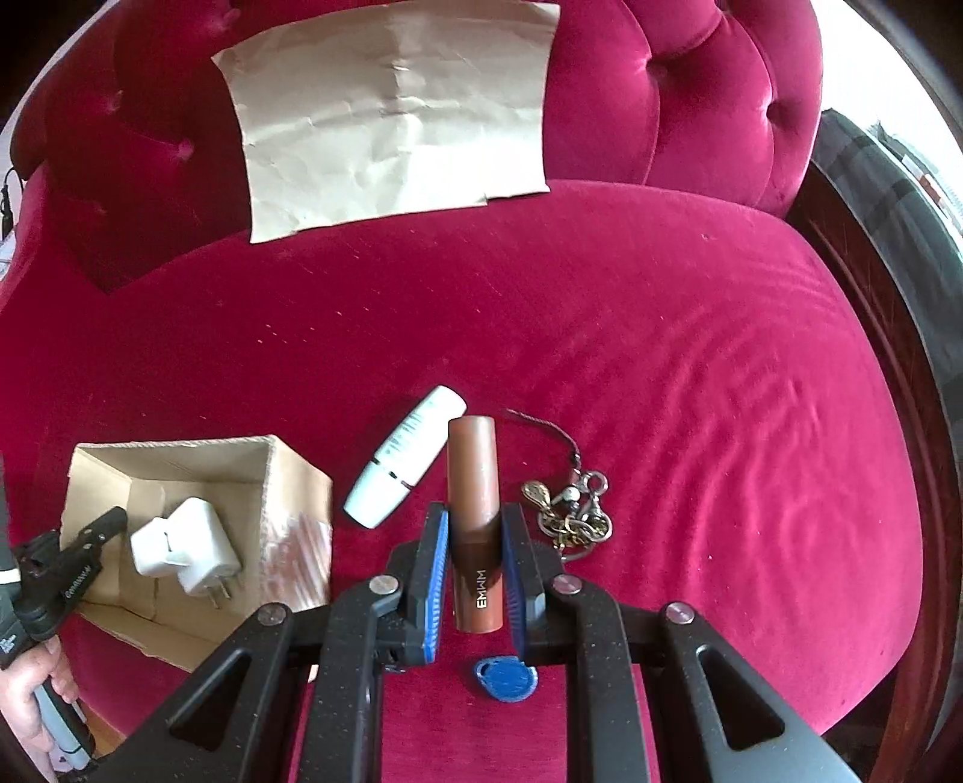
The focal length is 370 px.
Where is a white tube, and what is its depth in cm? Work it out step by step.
Position in the image: (413, 447)
Edge pixels: (354, 519), (456, 394)
Size in pixels = √((456 - 354)² + (519 - 394)²) = 161 px
True size ≈ 8.9 cm
Distance = focal length × true size / size in pixels = 370 × 8.9 / 161 = 20.5 cm
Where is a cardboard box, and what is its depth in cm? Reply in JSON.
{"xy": [272, 501], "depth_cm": 13.7}
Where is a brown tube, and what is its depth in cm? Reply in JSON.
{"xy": [473, 499], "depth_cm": 11.0}
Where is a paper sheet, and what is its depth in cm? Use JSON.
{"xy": [399, 107], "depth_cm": 25.8}
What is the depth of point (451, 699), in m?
0.157
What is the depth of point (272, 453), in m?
0.144
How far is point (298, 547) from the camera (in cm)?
15.3
